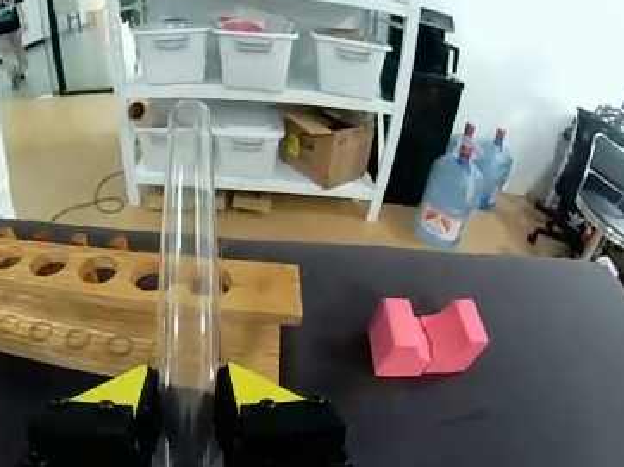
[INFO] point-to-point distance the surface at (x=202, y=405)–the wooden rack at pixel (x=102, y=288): 9 cm
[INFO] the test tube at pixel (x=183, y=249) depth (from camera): 12 cm
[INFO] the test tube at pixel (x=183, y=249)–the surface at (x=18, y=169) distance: 233 cm
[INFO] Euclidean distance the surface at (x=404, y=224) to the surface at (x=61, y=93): 325 cm
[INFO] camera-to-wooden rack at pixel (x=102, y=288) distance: 15 cm
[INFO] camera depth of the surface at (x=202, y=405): 10 cm
